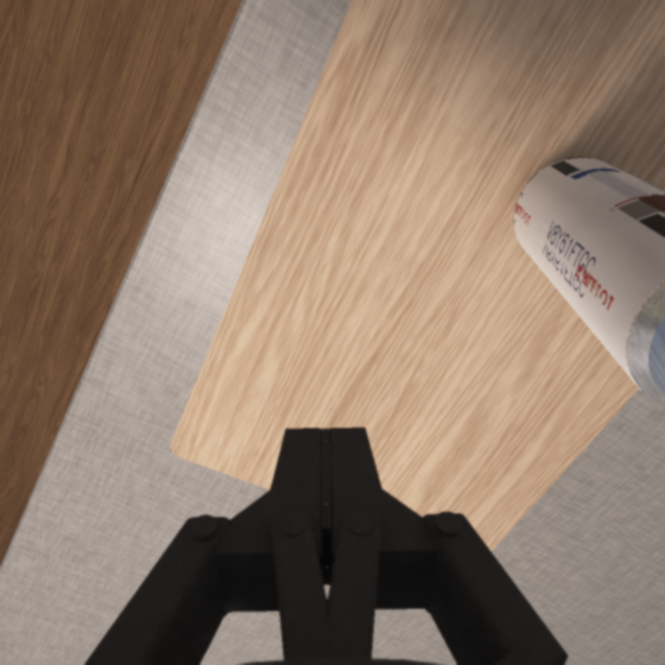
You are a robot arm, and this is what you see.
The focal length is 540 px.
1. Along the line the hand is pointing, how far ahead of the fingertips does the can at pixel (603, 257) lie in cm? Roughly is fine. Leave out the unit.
7
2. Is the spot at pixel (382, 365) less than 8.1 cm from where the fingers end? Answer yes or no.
No.
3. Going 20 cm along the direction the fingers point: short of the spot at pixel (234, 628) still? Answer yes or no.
No.
